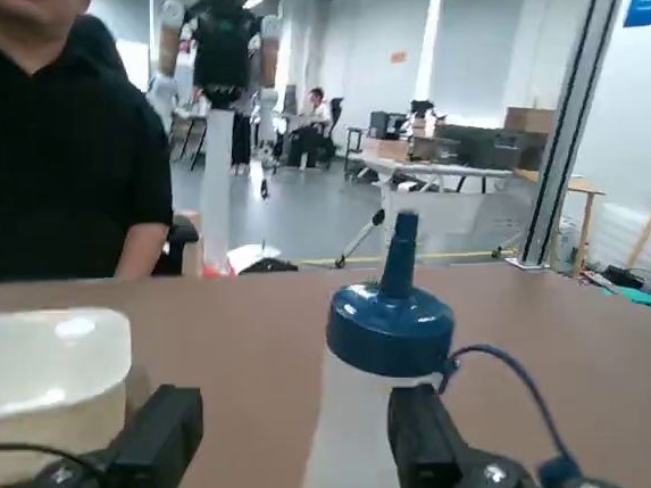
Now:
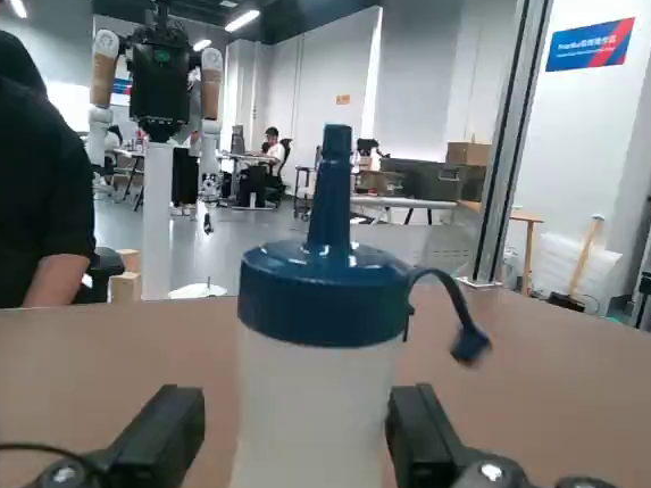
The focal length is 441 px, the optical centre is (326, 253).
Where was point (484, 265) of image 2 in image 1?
[534, 248]
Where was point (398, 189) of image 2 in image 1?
[452, 157]
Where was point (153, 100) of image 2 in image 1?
[216, 69]
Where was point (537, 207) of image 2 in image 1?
[600, 177]
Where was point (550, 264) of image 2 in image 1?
[609, 236]
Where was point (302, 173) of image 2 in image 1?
[354, 134]
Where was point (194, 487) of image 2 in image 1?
[289, 431]
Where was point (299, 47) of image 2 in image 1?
[355, 0]
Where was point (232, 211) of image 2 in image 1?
[284, 171]
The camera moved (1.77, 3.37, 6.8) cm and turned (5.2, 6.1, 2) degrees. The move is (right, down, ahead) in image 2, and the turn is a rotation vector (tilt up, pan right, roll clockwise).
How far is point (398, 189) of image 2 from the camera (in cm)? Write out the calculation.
Match in image 1: (452, 157)
Lens distortion: small
With the camera's turn undone = (452, 157) rotated by (-5.2, -6.1, -2) degrees = (398, 197)
Shift in y = 197 - 189 = 8 px, too small to triangulate
Estimated depth ≈ 260.8 cm
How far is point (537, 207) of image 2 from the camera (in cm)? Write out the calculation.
Match in image 1: (600, 177)
Lens distortion: small
With the camera's turn undone = (600, 177) rotated by (-5.2, -6.1, -2) degrees = (534, 213)
Shift in y = 213 - 207 = 6 px, too small to triangulate
Estimated depth ≈ 351.8 cm
